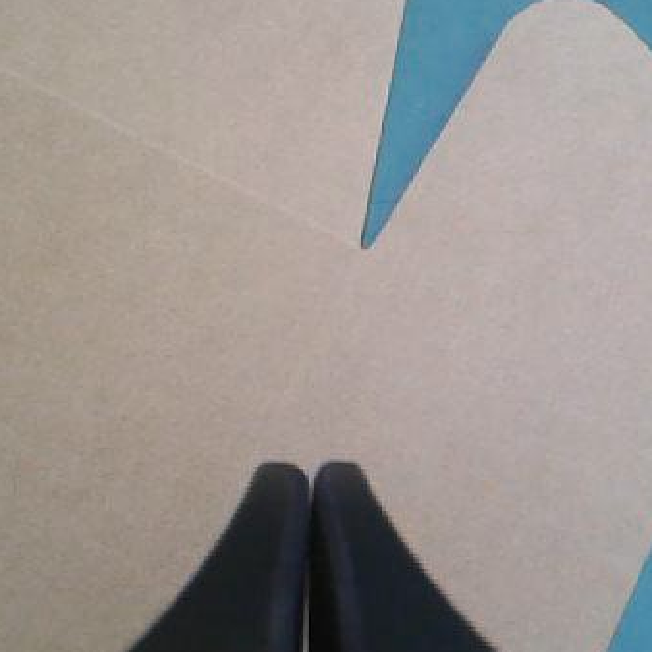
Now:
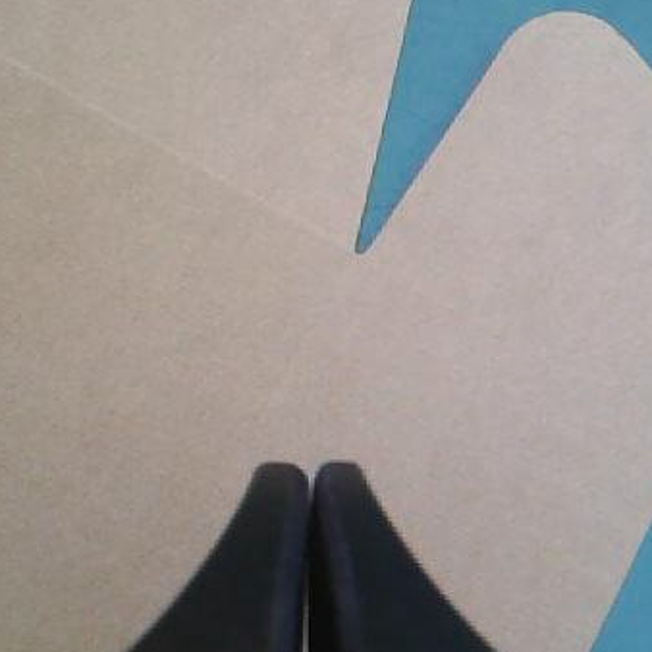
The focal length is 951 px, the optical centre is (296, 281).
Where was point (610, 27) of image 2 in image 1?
[608, 11]
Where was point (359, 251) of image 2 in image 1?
[364, 247]
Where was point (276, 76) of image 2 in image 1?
[275, 75]
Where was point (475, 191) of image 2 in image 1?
[478, 182]
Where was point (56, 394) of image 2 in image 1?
[69, 402]
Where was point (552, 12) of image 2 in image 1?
out of view
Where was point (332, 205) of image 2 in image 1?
[336, 202]
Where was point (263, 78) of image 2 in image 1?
[261, 77]
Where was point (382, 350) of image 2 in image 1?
[392, 344]
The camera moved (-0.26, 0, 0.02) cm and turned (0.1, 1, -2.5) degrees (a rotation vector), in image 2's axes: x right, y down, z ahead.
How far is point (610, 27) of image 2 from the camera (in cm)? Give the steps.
Same point in image 1: (608, 11)
Lens distortion: small
With the camera's turn undone = (608, 11) rotated by (-0.1, -1, 2.5) degrees = (601, 28)
Parallax in x = 601 - 610 = -9 px, too small to triangulate
Estimated depth ≈ 28.6 cm
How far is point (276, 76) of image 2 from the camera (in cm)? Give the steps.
Same point in image 1: (275, 75)
Lens distortion: small
With the camera's turn undone = (275, 75) rotated by (-0.1, -1, 2.5) degrees = (267, 76)
Parallax in x = 267 - 276 = -9 px, too small to triangulate
Estimated depth ≈ 28.2 cm
